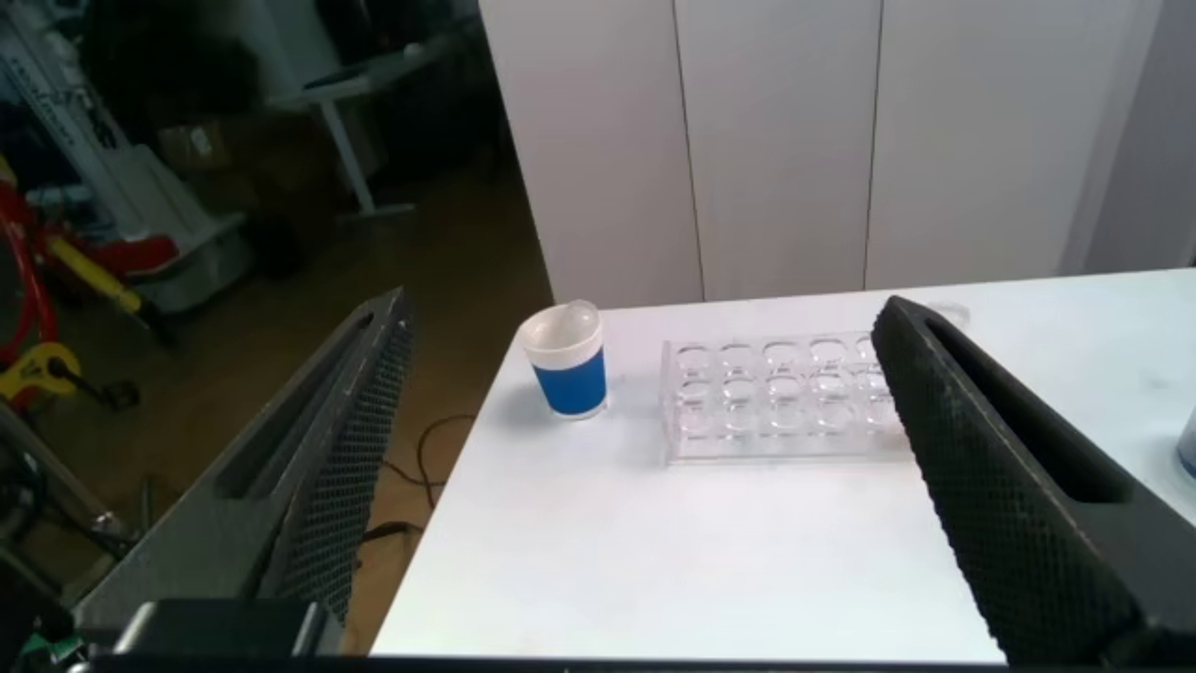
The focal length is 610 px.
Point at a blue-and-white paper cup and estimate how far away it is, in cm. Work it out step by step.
Location: (563, 329)
Edges: (551, 309), (597, 411)
Apparent size = sqrt((597 - 551)**2 + (411 - 309)**2) = 112 px
Physical size ~ 10.8 cm
Depth = focal length * physical size / apparent size = 610 * 10.8 / 112 = 58.8 cm
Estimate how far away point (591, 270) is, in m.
1.437
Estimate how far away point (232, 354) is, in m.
2.516
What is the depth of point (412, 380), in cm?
209.7
